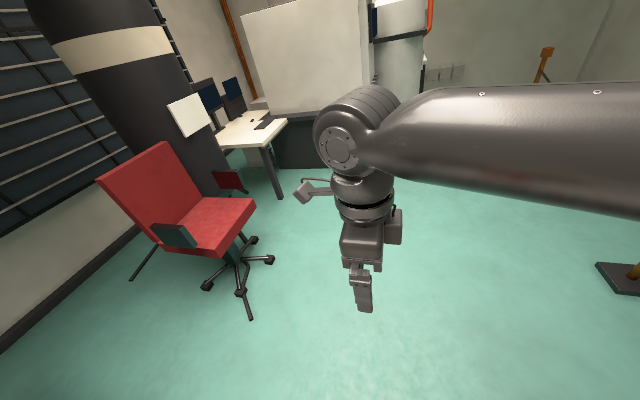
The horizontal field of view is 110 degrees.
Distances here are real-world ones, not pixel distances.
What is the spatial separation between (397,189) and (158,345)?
2394 mm

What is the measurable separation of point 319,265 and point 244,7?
443.4cm

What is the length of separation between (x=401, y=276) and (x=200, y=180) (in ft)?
5.73

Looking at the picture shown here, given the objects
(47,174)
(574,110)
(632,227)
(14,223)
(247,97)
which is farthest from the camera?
(247,97)

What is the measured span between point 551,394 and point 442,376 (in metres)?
0.46

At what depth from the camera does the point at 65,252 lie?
211.7 cm

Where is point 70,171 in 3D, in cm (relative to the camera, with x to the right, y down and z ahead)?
(-227.7, -26.0, 207.1)

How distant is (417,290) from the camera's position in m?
1.54

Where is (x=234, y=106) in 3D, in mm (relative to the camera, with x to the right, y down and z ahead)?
(-1110, -1213, 2944)

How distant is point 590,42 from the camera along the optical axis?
305.1 centimetres

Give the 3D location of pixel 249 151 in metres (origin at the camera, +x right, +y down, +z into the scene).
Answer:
(-1.025, -0.705, 3.298)

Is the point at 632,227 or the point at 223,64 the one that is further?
the point at 223,64

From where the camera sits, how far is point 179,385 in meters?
1.35

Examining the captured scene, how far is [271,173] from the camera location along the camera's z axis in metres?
2.43

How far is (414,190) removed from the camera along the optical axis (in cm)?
235.3

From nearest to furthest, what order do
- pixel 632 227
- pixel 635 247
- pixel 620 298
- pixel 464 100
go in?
pixel 464 100 → pixel 620 298 → pixel 635 247 → pixel 632 227

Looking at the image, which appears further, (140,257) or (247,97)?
(247,97)

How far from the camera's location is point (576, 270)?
1.45 m

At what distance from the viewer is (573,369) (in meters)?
1.10

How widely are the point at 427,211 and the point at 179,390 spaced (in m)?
2.21

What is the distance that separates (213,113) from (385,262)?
241.2 centimetres

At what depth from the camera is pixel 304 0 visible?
2.05 metres

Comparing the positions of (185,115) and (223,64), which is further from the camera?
(223,64)
